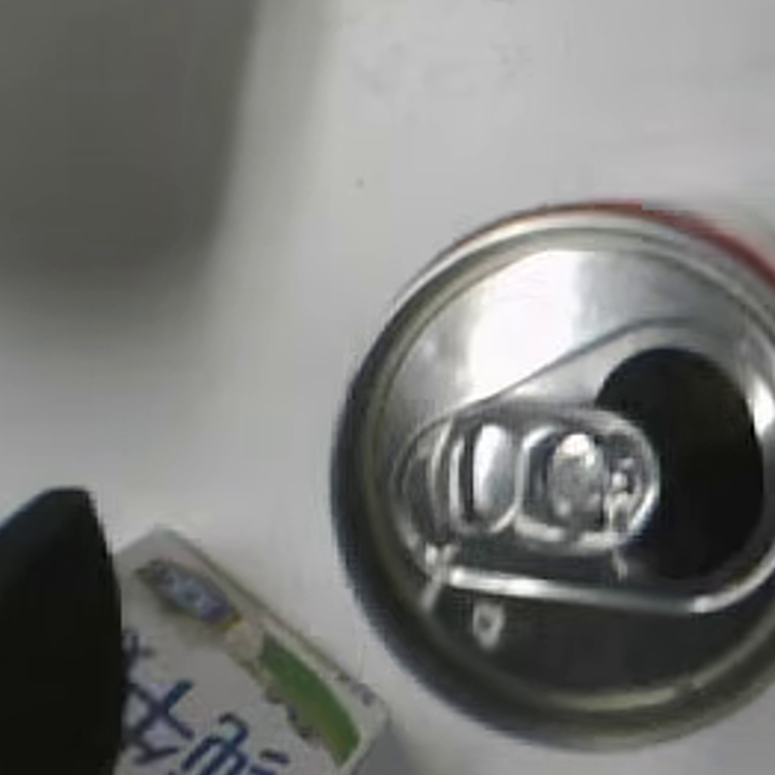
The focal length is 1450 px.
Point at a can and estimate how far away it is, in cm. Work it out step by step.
Location: (596, 468)
Endpoints: (462, 708), (738, 239)
Apparent size = sqrt((738 - 462)**2 + (708 - 239)**2) = 544 px
Physical size ~ 5.5 cm
Distance = focal length * physical size / apparent size = 1450 * 5.5 / 544 = 14.7 cm
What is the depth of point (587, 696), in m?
0.144
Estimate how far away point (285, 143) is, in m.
0.292
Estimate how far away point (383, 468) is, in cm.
14.4
